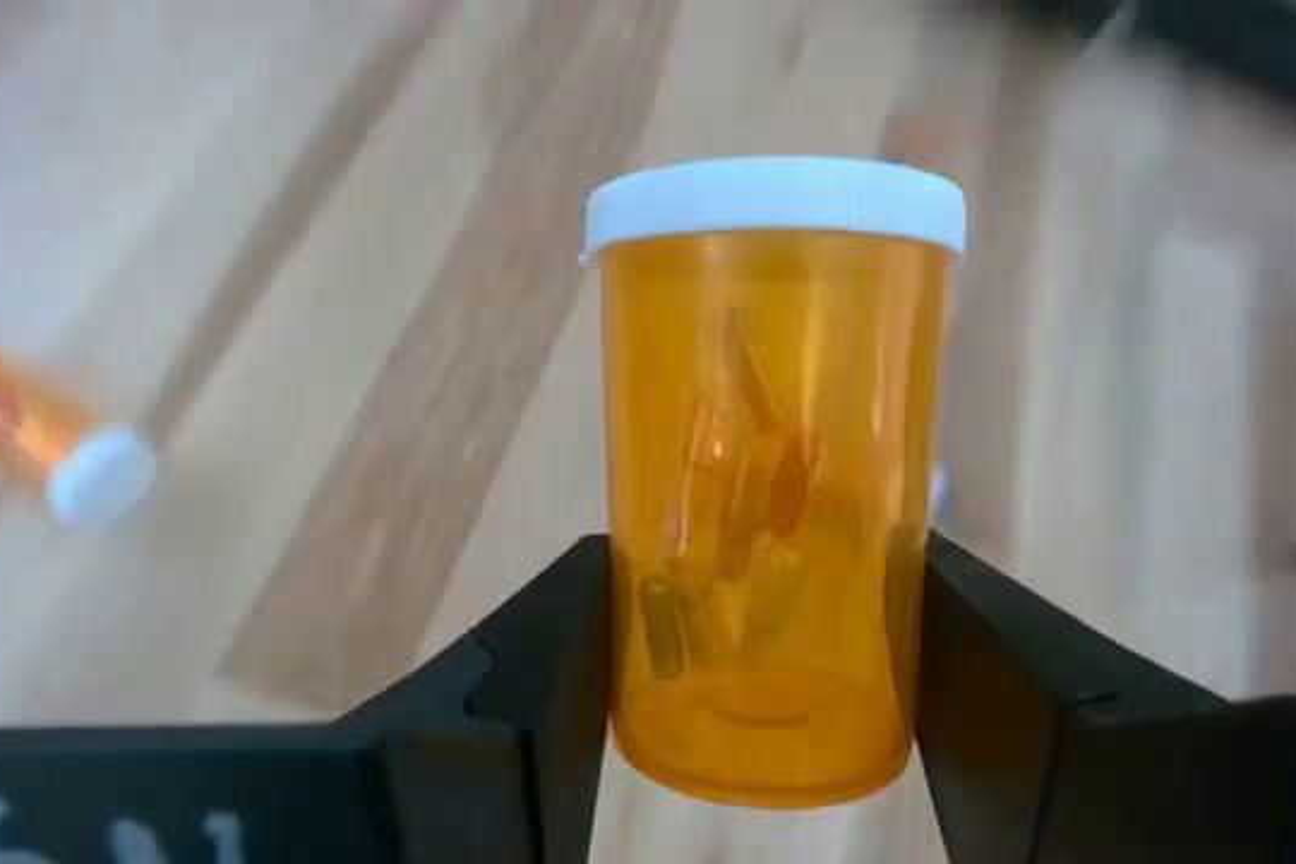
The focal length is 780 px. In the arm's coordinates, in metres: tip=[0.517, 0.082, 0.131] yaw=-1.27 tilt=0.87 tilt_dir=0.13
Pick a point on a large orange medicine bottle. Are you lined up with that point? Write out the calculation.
Large orange medicine bottle: at (774, 483)
Where the gripper would land if lowered straight down: (746, 564)
Error right in the image ≈ -0.006 m (as if seen from straight overhead; perspective puts the point's pixel right of the landing spot)
Error up in the image ≈ -0.001 m
Image right, in the arm's axes = (cos(yaw), sin(yaw)) = (cos(-1.27), sin(-1.27)) = (0.296, -0.955)
Image up, in the arm's axes = (-sin(yaw), cos(yaw)) = (0.955, 0.296)
Move = error right × image right + error up × image up = -0.006 × (0.296, -0.955) + (-0.001) × (0.955, 0.296) = (-0.003, 0.005) m
Target = tip + move = (0.517, 0.082) + (-0.003, 0.005) = (0.514, 0.087) m
Length of the move = √((-0.003)² + 0.005²) = 0.006 m
Lined up (within 0.02 m)? 0.006 < 0.02, so yes
